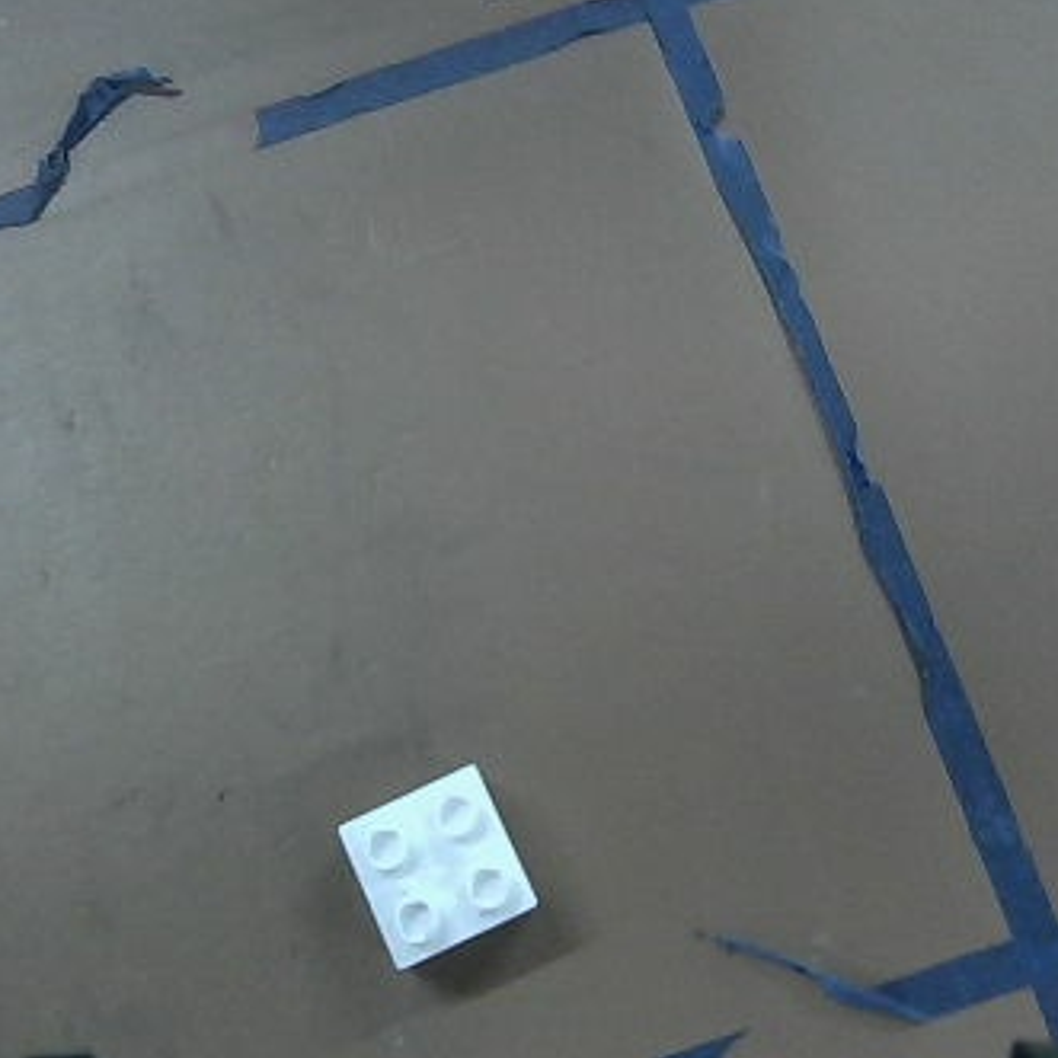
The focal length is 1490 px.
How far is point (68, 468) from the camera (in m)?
0.347
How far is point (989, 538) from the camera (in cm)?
32.9
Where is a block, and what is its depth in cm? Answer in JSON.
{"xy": [433, 855], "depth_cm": 30.4}
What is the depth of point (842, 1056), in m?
0.309
